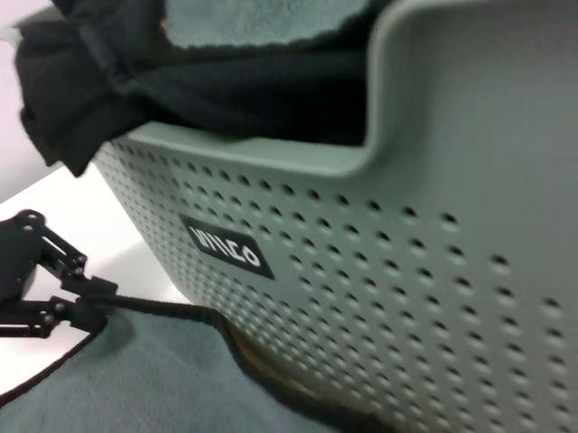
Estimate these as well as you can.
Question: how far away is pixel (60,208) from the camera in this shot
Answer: 25.9 in

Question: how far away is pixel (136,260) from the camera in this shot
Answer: 20.7 in

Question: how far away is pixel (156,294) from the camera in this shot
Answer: 18.4 in

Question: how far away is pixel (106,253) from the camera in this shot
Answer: 21.8 in

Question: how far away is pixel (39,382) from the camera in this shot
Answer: 15.9 in

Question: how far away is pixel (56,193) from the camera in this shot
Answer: 27.3 in

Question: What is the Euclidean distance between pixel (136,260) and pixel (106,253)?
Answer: 1.9 in

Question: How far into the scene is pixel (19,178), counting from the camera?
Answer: 27.1 in

